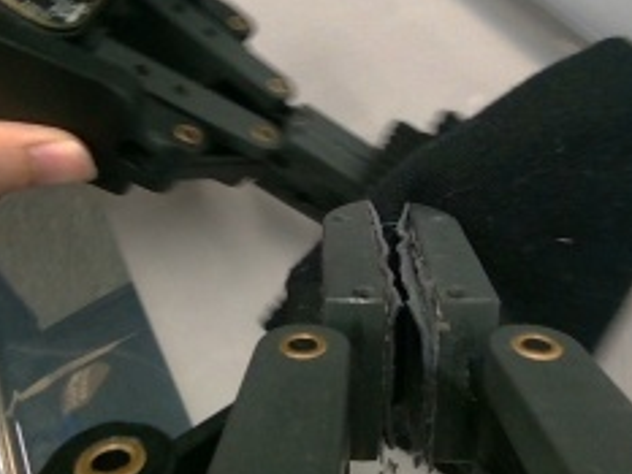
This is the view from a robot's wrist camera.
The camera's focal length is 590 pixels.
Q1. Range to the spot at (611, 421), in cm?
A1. Looks like 5.6 cm.

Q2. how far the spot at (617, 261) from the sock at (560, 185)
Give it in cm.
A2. That's roughly 1.9 cm.

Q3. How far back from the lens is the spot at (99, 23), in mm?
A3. About 141 mm from the camera.

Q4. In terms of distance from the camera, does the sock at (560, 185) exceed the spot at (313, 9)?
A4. no

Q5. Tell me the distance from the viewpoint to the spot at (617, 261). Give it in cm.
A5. About 10.5 cm.

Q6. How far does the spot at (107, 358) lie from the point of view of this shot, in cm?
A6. Maybe 18.4 cm.

